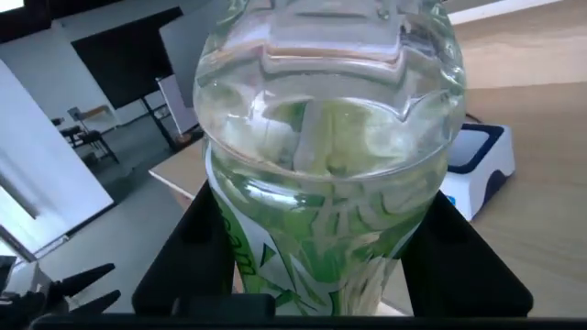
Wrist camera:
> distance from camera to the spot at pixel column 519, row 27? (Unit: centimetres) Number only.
50.6
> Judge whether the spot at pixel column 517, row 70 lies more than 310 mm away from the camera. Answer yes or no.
Yes.
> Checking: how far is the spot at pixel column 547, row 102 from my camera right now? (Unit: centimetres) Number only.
47.7
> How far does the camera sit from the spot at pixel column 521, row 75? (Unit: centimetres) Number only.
54.2
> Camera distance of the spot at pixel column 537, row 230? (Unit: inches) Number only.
12.0
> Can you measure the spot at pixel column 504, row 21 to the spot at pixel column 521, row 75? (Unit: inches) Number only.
4.0
